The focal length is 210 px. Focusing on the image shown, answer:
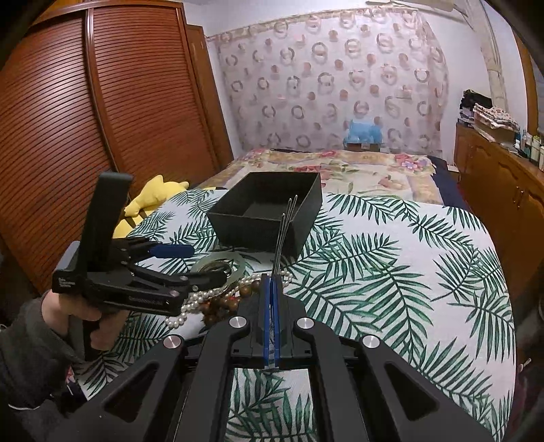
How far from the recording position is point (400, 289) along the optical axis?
0.613 feet

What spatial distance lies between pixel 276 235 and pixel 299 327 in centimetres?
17.3

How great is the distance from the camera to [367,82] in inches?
55.44

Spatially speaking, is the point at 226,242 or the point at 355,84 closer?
the point at 226,242

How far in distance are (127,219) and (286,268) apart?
689mm

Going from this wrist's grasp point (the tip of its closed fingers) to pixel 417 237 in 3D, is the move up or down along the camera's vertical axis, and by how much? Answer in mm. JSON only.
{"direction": "up", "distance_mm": 26}

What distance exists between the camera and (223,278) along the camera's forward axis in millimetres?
200

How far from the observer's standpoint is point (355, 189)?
925 millimetres

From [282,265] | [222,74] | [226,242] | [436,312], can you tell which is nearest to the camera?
[436,312]

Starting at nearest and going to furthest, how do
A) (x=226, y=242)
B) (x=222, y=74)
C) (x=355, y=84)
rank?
(x=226, y=242) → (x=355, y=84) → (x=222, y=74)

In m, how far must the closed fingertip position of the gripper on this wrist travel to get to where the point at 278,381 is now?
0.10

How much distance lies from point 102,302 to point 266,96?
2.25m

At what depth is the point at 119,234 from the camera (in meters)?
0.61

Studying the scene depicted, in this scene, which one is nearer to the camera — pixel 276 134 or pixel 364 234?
pixel 364 234

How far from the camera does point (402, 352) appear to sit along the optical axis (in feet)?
0.44

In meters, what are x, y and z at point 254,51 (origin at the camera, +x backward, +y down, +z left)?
(-1.562, -1.818, 0.172)

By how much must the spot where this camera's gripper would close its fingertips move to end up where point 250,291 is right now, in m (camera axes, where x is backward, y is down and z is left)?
(-0.085, 0.028, 0.022)

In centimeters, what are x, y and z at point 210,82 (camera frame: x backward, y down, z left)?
(-179.8, -159.9, 65.1)

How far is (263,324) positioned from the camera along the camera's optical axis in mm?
84

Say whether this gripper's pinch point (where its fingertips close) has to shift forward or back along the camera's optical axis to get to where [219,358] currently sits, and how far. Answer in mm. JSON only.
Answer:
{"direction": "back", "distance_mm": 69}

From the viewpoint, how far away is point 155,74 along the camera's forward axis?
81.8 cm

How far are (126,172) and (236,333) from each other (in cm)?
107.5

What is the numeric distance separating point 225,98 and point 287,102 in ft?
2.45

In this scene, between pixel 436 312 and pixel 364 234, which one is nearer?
pixel 436 312

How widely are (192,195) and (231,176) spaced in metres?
0.76

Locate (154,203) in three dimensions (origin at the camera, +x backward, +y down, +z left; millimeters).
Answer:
(-708, -98, 444)

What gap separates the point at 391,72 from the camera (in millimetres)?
1238
